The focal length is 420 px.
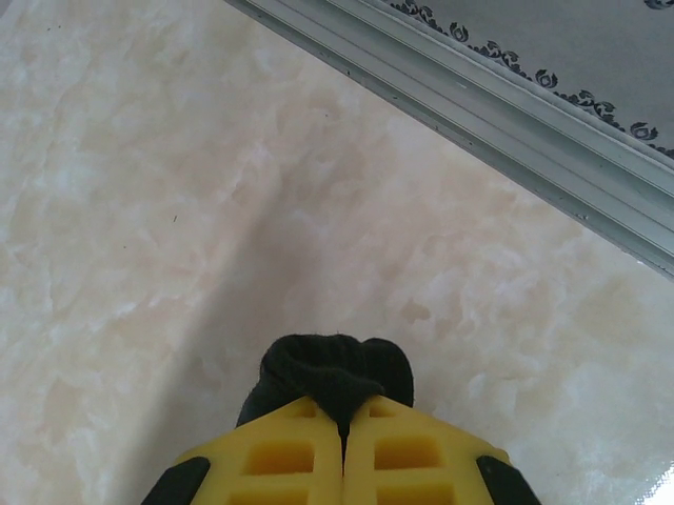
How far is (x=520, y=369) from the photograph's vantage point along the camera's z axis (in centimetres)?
19.1

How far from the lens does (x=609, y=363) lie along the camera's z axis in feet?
0.60

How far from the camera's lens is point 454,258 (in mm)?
203

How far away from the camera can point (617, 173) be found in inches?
8.75

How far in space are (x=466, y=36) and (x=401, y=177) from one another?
0.11 meters

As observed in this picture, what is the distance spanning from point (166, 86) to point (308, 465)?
0.817 feet

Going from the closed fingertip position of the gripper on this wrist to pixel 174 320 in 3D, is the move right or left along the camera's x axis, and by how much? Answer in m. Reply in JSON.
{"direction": "left", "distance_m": 0.092}

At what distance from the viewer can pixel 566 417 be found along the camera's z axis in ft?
0.60

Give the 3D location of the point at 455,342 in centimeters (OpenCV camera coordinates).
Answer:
(5.7, 4.1, 19.8)

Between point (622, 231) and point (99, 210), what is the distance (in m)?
0.29

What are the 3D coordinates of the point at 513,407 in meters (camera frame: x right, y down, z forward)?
(0.081, 0.070, 0.190)

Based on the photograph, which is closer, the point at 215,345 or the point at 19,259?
the point at 215,345

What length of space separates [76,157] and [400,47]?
0.22 metres

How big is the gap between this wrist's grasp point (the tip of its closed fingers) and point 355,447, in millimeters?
27

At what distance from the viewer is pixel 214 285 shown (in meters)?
0.23

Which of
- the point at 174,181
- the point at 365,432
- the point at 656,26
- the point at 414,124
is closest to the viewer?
the point at 365,432

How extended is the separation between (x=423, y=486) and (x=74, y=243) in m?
0.27

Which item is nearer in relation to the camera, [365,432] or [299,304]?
[365,432]

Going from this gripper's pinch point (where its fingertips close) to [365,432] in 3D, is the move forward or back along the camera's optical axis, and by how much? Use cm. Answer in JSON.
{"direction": "back", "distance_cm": 2.2}

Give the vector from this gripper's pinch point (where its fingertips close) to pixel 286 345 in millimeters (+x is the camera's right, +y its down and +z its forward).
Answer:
(-12, -15, 2)

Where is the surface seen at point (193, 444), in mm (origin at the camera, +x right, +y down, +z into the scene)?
(-78, 101, 222)

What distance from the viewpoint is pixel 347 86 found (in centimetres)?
22.5

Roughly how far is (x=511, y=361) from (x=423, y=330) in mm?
42

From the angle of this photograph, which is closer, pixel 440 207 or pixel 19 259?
pixel 440 207

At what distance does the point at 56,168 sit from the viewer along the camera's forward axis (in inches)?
10.33

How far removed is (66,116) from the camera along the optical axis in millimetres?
265

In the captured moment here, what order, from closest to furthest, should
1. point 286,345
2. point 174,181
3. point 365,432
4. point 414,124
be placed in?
1. point 365,432
2. point 286,345
3. point 414,124
4. point 174,181
